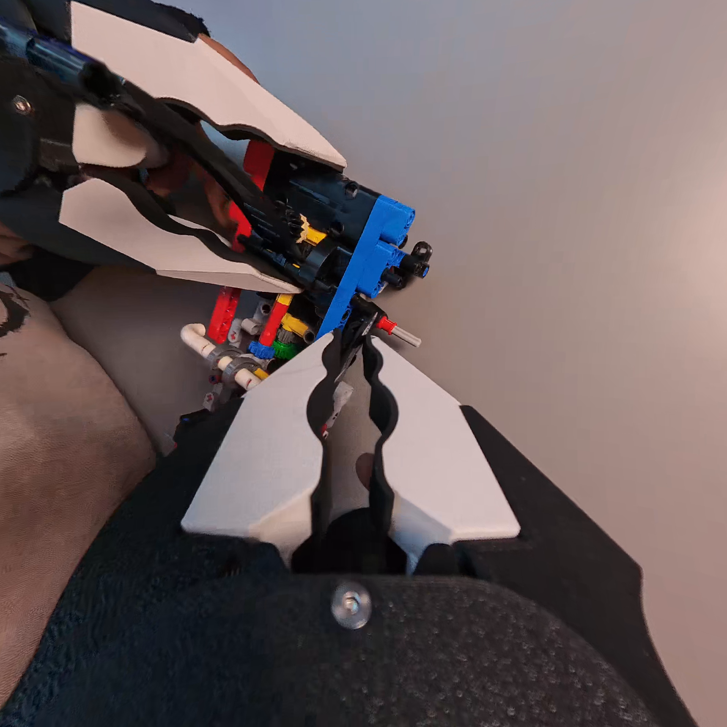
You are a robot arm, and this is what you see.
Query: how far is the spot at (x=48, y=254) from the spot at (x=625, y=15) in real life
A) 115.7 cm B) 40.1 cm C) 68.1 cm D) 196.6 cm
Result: B)
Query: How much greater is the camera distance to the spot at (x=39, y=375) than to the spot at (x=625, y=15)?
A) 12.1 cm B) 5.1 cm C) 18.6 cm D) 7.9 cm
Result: A)
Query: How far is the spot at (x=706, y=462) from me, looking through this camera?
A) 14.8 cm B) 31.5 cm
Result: A)
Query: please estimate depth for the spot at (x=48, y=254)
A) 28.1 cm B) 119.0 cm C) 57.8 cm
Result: A)
